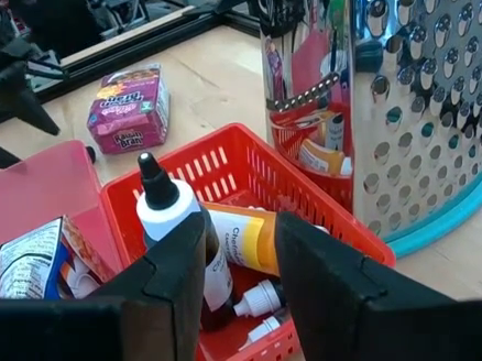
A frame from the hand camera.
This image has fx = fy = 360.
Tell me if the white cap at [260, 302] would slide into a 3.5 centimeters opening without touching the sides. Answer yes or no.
Yes.

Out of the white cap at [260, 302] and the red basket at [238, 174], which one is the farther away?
In terms of distance to the camera, between the white cap at [260, 302] and the red basket at [238, 174] the larger belongs to the red basket.

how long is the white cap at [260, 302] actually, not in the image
The true length of the white cap at [260, 302], not its pixel size, is 2.5 centimeters.

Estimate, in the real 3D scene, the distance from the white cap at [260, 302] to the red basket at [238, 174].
The red basket at [238, 174] lies at a distance from the white cap at [260, 302] of about 10.3 centimeters.

